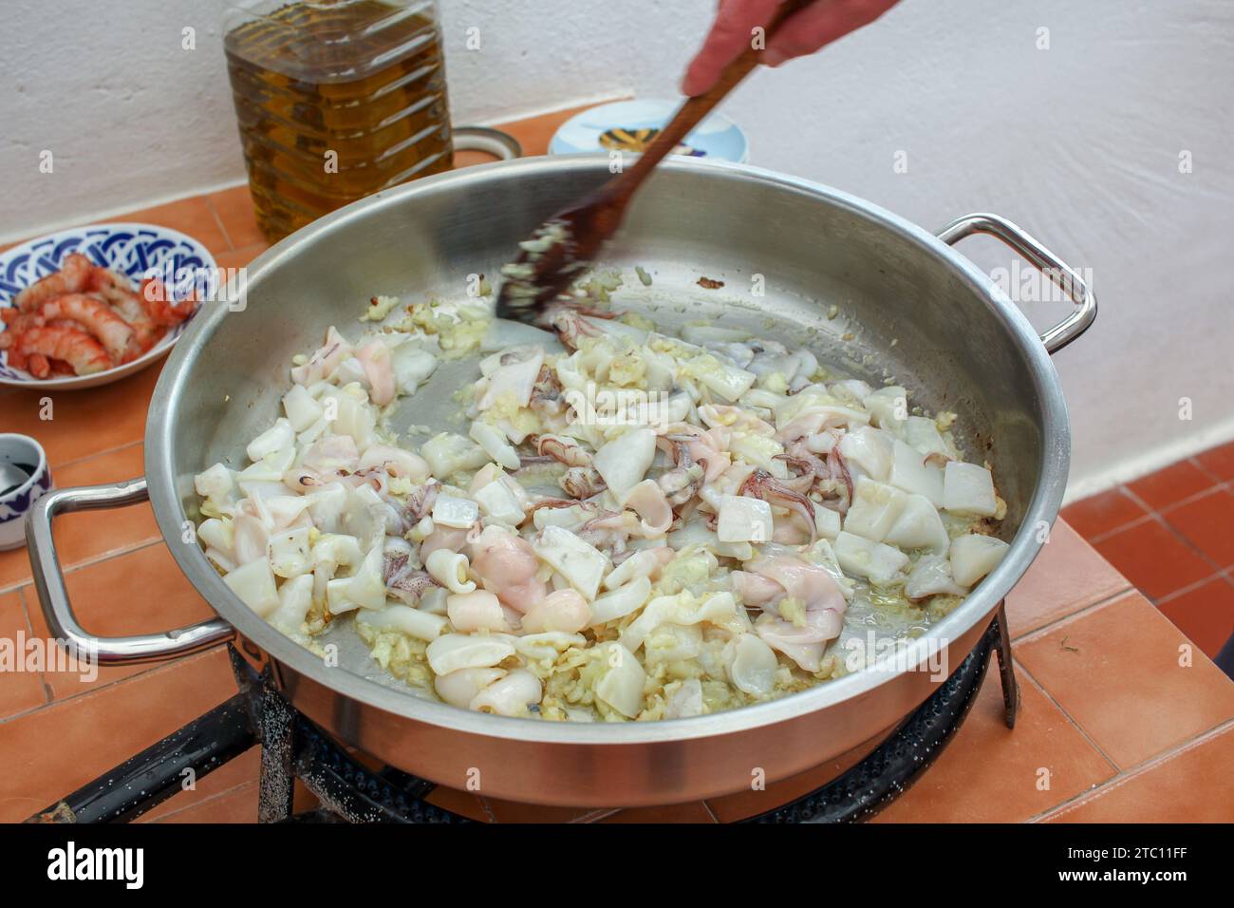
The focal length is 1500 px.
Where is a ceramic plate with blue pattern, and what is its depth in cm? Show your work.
Location: (645, 130)
Edge pixels: (560, 127), (748, 142)
Size in the image = √((748 - 560)² + (142 - 127)²) = 189 px
Actual size ≈ 12.5 cm
Distance = focal length · actual size / size in the image = 1500 · 12.5 / 189 = 99.2 cm
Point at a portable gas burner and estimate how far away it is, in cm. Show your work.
Location: (405, 792)
Edge pixels: (28, 822), (1012, 726)
Size in the image = √((1012 - 28)² + (822 - 726)²) = 989 px
Actual size ≈ 42.1 cm
Distance = focal length · actual size / size in the image = 1500 · 42.1 / 989 = 63.9 cm
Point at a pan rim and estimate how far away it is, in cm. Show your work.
Location: (618, 731)
Edge pixels: (159, 509), (1062, 457)
Size in the image = √((1062 - 159)² + (509 - 457)²) = 904 px
Actual size ≈ 36.0 cm
Distance = focal length · actual size / size in the image = 1500 · 36.0 / 904 = 59.7 cm
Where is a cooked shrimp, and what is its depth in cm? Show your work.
Location: (65, 349)
Edge pixels: (17, 337), (110, 360)
Size in the image = √((110 - 17)² + (360 - 337)²) = 96 px
Actual size ≈ 5.3 cm
Distance = focal length · actual size / size in the image = 1500 · 5.3 / 96 = 82.8 cm
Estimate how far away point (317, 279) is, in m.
0.815
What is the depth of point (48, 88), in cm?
93.3
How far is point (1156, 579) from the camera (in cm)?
134.6
